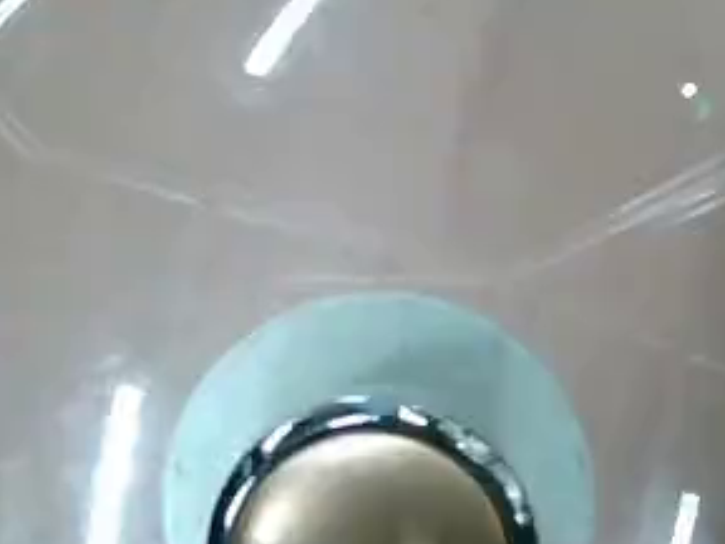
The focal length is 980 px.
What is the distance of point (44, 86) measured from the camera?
0.638 feet

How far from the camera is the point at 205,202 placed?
0.696 ft

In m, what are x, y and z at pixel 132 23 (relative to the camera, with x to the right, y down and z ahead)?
(-0.044, -0.048, 0.193)

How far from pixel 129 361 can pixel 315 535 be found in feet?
0.301

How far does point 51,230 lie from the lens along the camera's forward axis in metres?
0.206

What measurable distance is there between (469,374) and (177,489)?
4.7cm

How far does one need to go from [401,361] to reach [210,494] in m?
0.034

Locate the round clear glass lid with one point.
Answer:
[386,124]

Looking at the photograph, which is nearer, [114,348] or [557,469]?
[557,469]

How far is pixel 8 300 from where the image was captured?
20.4 cm

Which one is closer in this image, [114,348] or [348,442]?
[348,442]

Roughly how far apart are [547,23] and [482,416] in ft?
0.299

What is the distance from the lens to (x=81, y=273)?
20.8 centimetres

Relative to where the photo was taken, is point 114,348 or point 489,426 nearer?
point 489,426

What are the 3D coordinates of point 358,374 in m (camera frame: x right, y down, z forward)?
(0.000, 0.015, 0.141)

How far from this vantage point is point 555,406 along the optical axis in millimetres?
140

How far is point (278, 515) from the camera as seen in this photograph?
12.9cm

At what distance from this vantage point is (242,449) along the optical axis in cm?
14.5
